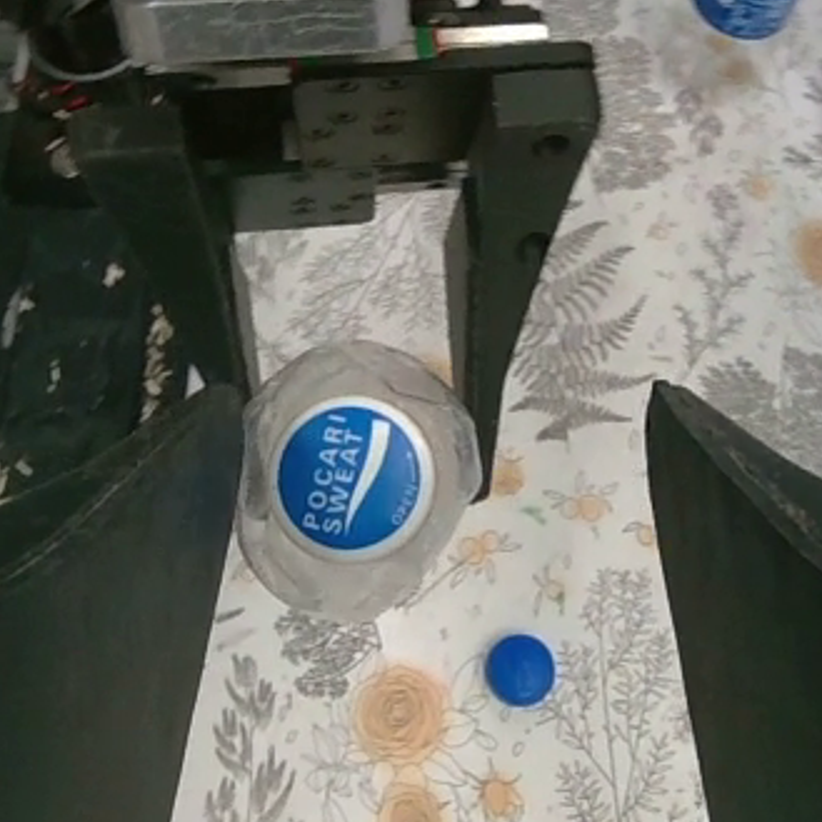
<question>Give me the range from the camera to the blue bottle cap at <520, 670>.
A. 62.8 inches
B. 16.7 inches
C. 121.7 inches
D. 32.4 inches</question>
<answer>B</answer>
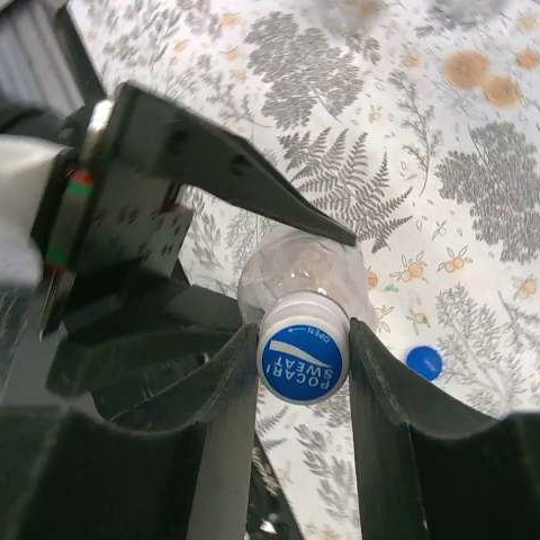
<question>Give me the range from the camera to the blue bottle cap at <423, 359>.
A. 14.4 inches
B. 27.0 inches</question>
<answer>A</answer>
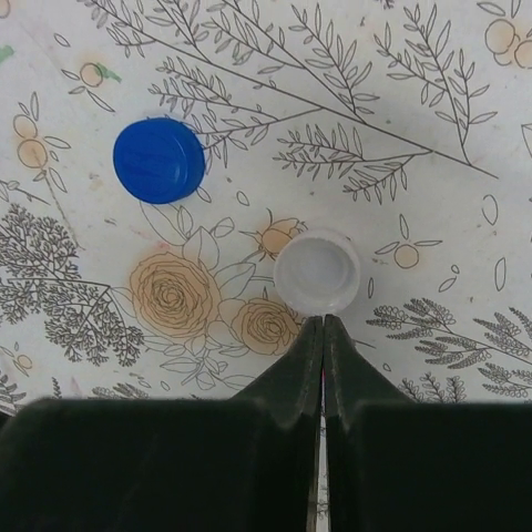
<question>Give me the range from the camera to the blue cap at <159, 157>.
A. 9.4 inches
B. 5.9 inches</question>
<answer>B</answer>
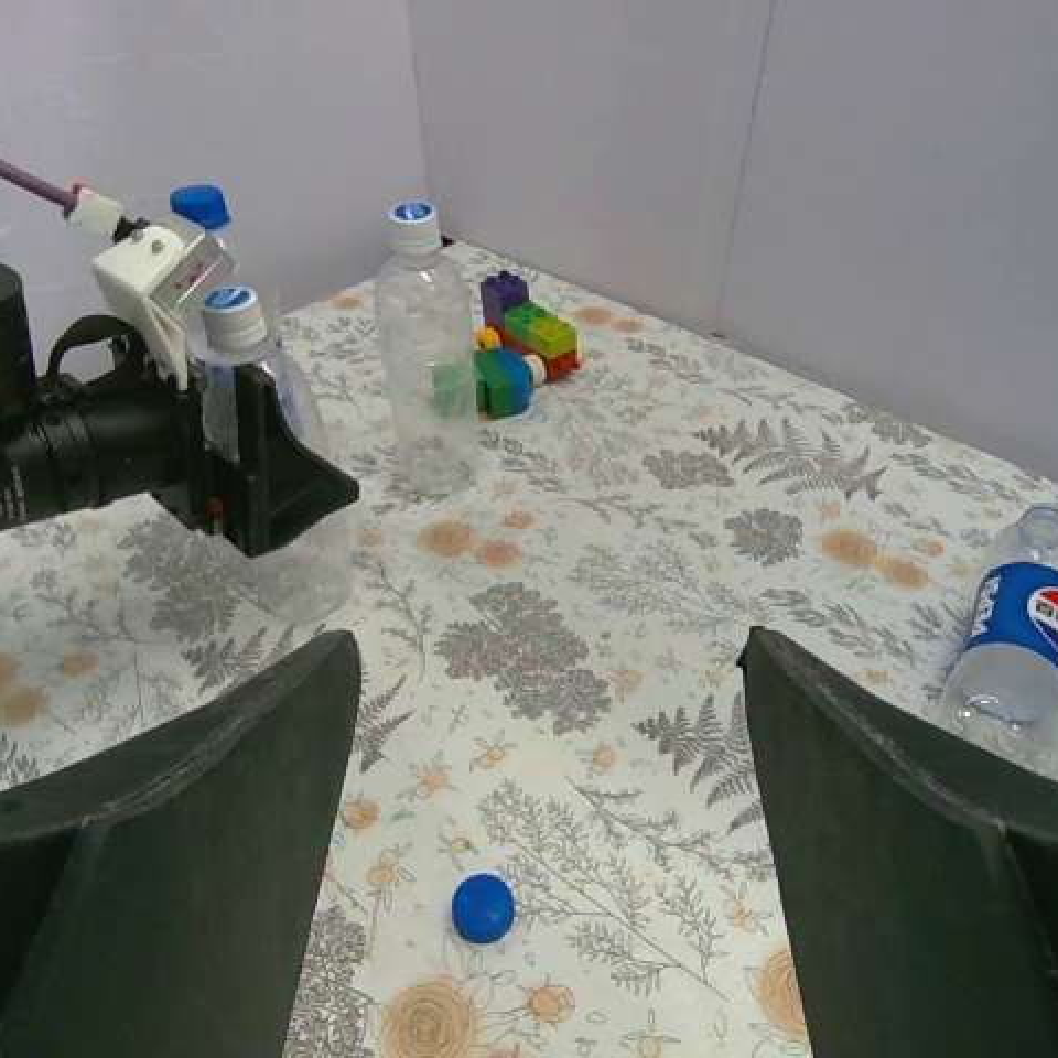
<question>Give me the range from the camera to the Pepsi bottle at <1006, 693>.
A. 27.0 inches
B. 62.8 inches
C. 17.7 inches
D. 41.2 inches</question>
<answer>C</answer>
